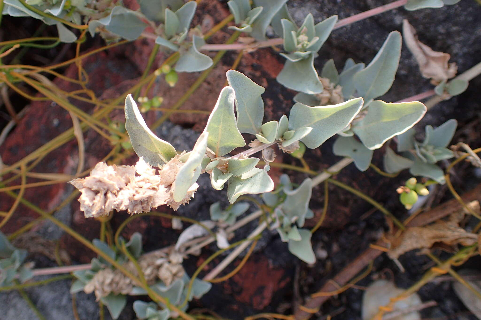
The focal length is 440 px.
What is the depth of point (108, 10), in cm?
14.0
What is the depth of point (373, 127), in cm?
12.5
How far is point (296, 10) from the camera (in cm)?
15.3
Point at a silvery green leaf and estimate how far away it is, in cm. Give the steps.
Pixel: (323, 120)
Endpoints: (290, 128), (360, 109)
Span in the image = sqrt((360 - 290)^2 + (128 - 109)^2) = 73 px
True span: about 1.8 cm
Distance from the camera = focal length * true span / span in the image = 440 * 1.8 / 73 = 10.8 cm
